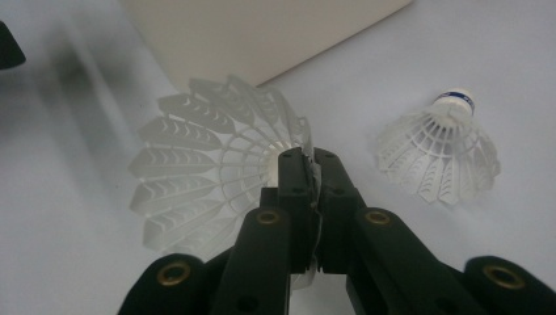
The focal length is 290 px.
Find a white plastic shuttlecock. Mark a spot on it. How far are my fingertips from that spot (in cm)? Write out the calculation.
Where the fingertips would meet: at (300, 173), depth ≈ 11.2 cm
White plastic shuttlecock: at (437, 150), depth ≈ 19.5 cm
Ahead = object depth - fingertip depth = 19.5 - 11.2 = 8.3 cm
Right of the fingertips ≈ 10.1 cm
Down from the fingertips ≈ -1.1 cm
Total distance = sqrt(ahead^2 + right^2 + down^2) = sqrt(8.3^2 + 10.1^2 + (-1.1)^2) = 13.1 cm
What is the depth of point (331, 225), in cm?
7.8
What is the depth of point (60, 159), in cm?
20.6
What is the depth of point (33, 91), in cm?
23.4
